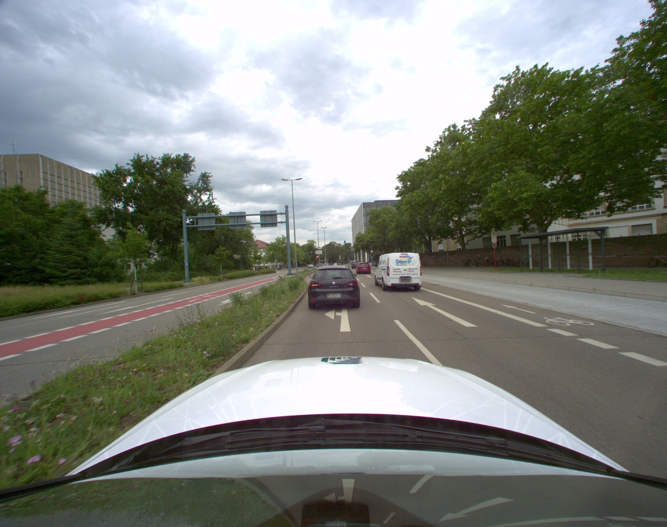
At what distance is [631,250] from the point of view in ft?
59.6

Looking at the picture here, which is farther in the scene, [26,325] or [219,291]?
[219,291]

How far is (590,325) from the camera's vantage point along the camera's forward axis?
5.52m

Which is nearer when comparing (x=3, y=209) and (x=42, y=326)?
(x=42, y=326)

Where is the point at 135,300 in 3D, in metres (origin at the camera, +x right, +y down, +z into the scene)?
(-13.18, 2.44, 16.20)

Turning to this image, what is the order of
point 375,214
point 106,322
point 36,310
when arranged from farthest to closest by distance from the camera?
1. point 375,214
2. point 36,310
3. point 106,322

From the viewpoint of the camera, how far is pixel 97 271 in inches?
986

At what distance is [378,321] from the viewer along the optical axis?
6.45 m

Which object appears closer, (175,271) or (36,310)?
(36,310)

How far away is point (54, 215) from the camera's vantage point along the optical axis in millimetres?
30287

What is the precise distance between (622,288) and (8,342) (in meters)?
19.2

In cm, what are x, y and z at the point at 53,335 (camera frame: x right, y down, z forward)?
(-824, 211, 724)

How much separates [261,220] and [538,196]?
25.3 metres

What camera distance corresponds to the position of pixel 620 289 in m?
8.80

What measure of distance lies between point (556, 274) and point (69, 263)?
1604 inches

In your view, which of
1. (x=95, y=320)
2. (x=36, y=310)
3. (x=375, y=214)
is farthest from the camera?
(x=375, y=214)

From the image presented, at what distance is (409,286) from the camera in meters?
12.0

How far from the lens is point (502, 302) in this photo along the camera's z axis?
868 cm

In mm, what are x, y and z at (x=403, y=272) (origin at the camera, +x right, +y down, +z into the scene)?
(3165, 491, 12023)

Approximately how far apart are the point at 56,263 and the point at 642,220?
7440cm

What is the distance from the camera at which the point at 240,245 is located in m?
58.6

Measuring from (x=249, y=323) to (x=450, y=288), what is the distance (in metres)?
11.3

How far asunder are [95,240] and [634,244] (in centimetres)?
5446
